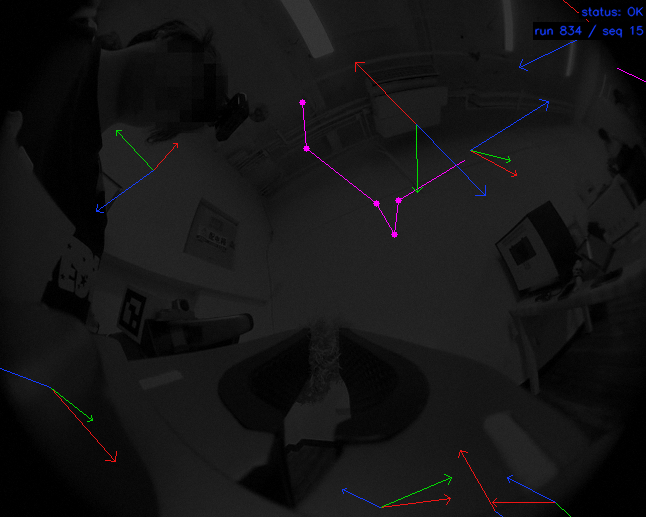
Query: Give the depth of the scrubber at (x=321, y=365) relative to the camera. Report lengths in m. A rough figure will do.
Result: 0.1 m
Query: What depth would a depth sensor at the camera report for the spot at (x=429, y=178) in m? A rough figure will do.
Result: 1.3 m
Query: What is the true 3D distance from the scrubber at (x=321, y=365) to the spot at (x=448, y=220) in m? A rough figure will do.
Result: 1.6 m
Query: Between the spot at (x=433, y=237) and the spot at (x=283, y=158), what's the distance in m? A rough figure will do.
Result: 1.9 m
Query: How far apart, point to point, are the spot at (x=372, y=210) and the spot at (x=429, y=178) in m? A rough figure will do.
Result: 0.7 m
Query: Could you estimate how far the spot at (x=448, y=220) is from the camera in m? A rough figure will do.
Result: 1.1 m
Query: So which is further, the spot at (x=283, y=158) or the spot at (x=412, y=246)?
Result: The spot at (x=283, y=158)
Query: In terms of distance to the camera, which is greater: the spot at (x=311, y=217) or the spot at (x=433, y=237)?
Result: The spot at (x=311, y=217)
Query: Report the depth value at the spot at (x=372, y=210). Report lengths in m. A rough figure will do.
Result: 1.5 m
